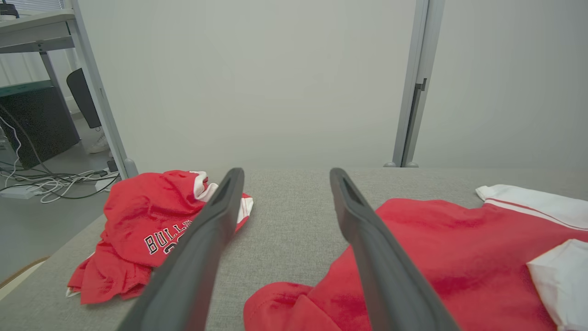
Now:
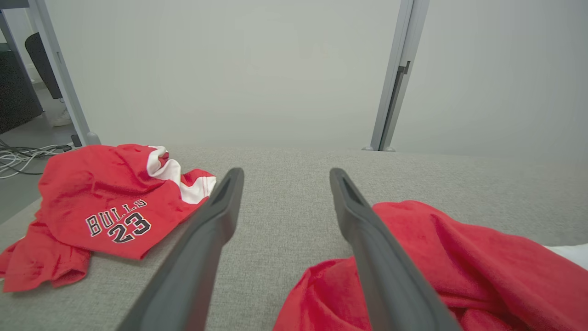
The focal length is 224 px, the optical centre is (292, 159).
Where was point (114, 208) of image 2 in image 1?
[166, 229]
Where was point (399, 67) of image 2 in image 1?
[416, 84]
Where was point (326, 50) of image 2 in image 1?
[344, 73]
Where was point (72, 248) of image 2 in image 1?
[135, 264]
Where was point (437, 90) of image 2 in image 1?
[455, 104]
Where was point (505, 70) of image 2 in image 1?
[523, 81]
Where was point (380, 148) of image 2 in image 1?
[402, 164]
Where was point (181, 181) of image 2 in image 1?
hidden
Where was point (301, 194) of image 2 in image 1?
[331, 212]
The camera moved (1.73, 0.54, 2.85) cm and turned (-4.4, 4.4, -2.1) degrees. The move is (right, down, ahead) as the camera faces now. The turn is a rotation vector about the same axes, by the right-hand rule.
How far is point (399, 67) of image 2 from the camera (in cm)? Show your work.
In image 1: (416, 84)
Lens distortion: small
Corrected for the turn = (416, 84) rotated by (4.4, -4.4, 2.1) degrees = (400, 72)
Disparity in y = 72 - 67 = 5 px, too small to triangulate
Estimated depth ~ 62.2 cm
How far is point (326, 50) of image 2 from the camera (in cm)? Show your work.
In image 1: (344, 73)
Lens distortion: small
Corrected for the turn = (344, 73) rotated by (4.4, -4.4, 2.1) degrees = (331, 56)
Disparity in y = 56 - 50 = 6 px, too small to triangulate
Estimated depth ~ 60.2 cm
